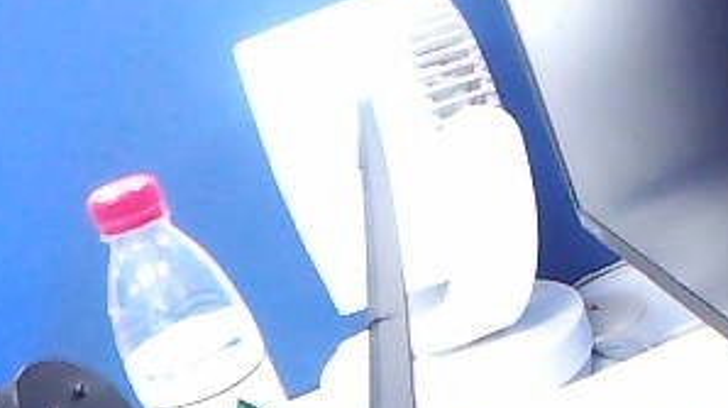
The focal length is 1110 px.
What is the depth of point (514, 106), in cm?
80.4
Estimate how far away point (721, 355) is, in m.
0.638
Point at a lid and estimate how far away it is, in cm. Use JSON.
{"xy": [125, 204], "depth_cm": 49.4}
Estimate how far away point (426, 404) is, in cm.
75.1
